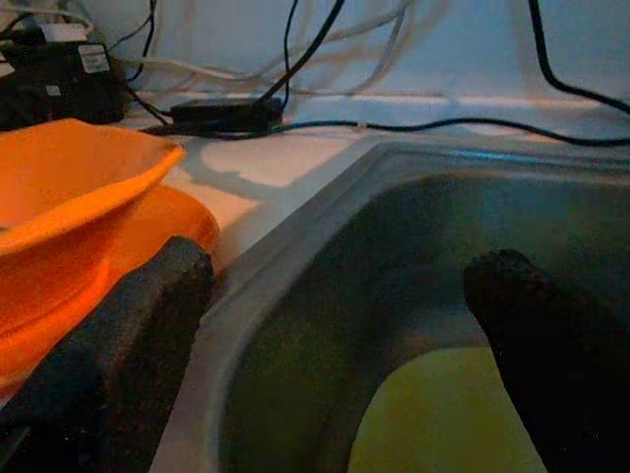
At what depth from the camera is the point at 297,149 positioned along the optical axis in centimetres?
40.3

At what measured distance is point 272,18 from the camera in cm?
44.6

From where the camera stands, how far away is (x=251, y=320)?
173 millimetres

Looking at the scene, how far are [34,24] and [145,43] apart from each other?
0.582 ft

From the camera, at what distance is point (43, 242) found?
4.56 inches

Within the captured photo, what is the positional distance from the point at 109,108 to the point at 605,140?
0.60 m

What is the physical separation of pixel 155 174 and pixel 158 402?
9.4cm

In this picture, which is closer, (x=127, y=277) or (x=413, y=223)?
(x=127, y=277)

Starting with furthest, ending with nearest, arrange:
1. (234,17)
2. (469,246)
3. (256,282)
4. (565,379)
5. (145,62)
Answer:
(145,62)
(234,17)
(469,246)
(256,282)
(565,379)

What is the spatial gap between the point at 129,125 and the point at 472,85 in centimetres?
44.7

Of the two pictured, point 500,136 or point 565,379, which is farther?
point 500,136

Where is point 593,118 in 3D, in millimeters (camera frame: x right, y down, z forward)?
(253, -100, 356)

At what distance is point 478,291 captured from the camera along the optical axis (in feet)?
0.31

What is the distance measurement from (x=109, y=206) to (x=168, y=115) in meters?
0.45

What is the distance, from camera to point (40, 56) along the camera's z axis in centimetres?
50.2

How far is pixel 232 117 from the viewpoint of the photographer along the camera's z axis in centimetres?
46.6

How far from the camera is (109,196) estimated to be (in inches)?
4.93

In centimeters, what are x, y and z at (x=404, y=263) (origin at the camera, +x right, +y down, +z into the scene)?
(7.6, 2.9, 33.7)

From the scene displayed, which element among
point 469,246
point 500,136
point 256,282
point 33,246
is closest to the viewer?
point 33,246

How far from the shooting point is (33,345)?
16.0 centimetres

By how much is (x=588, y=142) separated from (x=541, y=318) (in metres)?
0.36

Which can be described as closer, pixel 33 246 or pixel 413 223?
pixel 33 246

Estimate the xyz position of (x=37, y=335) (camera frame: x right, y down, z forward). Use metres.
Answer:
(-0.116, 0.044, 0.164)
